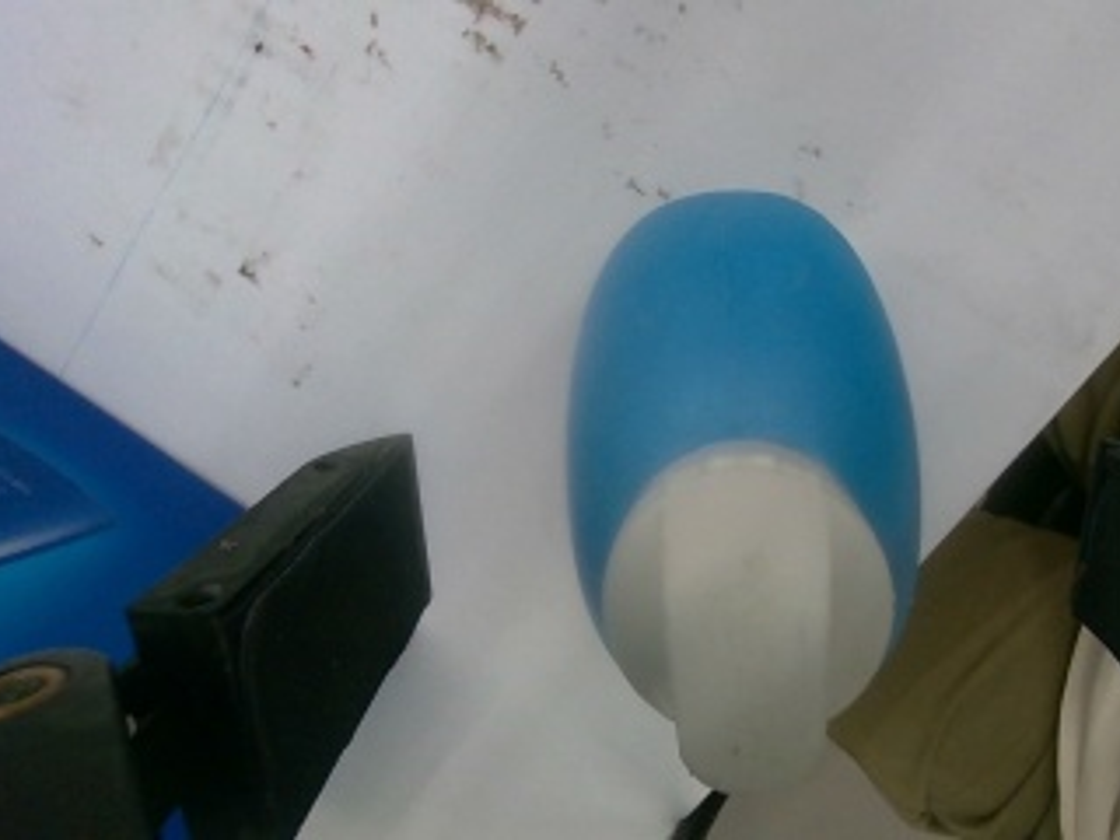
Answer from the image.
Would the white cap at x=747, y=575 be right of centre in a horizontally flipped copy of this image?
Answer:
No.
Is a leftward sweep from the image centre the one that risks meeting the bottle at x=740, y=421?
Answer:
No.
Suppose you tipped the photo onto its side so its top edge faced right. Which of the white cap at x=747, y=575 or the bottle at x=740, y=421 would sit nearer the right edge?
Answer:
The bottle.
